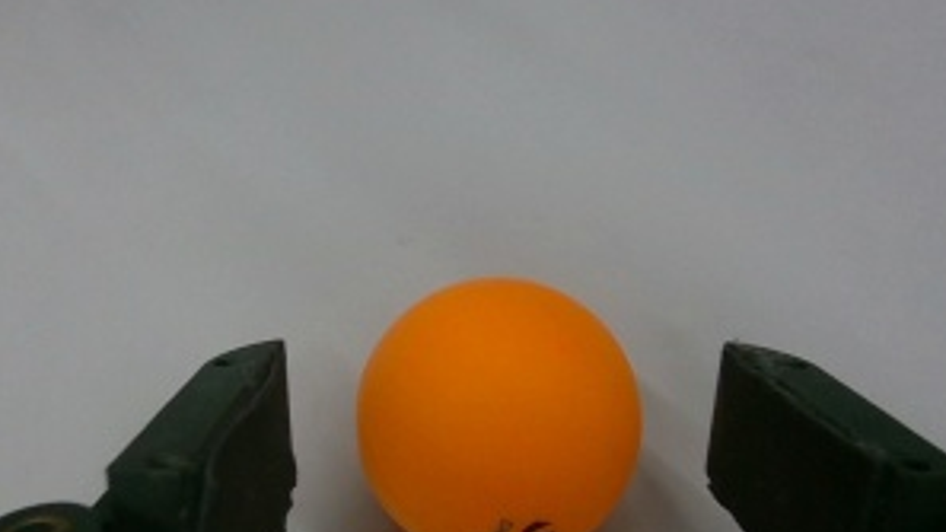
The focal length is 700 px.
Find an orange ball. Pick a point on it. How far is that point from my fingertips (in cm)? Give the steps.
Where the fingertips would meet: at (499, 386), depth ≈ 11.2 cm
Orange ball: at (498, 415), depth ≈ 8.0 cm
Ahead = object depth − fingertip depth = 8.0 − 11.2 = -3.2 cm
Right of the fingertips ≈ -0.3 cm
Down from the fingertips ≈ 0.1 cm
Total distance = √(ahead² + right² + down²) = √((-3.2)² + (-0.3)² + 0.1²) = 3.2 cm
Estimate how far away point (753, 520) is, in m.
0.086
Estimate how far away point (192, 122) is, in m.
0.153
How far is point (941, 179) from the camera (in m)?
0.141
